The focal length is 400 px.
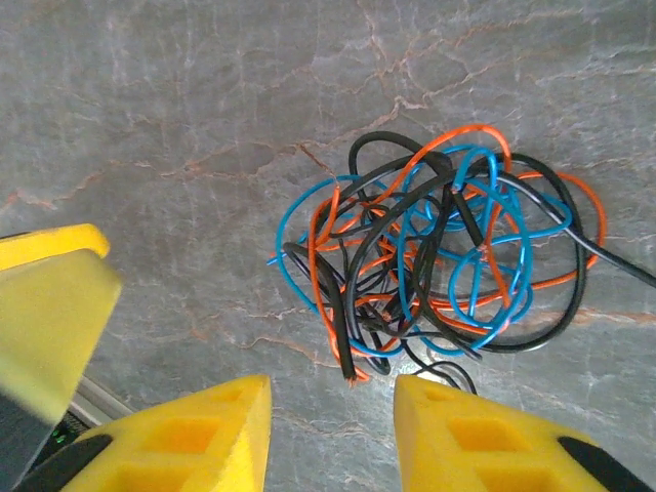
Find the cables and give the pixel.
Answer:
(431, 246)

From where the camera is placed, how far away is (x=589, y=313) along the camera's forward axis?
147mm

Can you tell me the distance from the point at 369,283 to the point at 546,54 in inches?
4.27

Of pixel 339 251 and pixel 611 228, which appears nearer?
pixel 611 228

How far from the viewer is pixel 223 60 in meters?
0.206

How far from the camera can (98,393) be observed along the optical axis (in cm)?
30.9

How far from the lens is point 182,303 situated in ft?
0.815

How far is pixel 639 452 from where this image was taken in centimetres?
14.6

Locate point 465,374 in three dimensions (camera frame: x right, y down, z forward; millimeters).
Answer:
(57, 57, 171)

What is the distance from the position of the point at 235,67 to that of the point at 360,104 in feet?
0.241

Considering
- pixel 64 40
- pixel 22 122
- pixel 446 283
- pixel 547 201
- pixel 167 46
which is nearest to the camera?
pixel 547 201

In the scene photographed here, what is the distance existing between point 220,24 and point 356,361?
183mm

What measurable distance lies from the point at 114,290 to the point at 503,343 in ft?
0.470

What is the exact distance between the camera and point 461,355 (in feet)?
0.562

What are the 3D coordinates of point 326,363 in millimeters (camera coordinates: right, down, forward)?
(-3, 62, 205)

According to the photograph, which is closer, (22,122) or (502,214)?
(502,214)

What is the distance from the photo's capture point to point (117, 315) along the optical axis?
28.3 cm

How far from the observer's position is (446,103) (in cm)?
15.9
